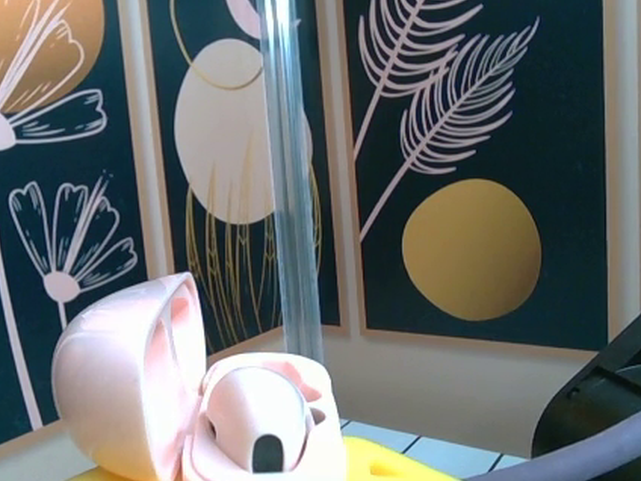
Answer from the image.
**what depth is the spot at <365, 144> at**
The camera is 83.6 centimetres from the spot at <365, 144>.

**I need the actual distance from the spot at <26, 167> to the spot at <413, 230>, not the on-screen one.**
About 48.7 centimetres.

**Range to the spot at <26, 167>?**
Estimated at 55.5 centimetres.

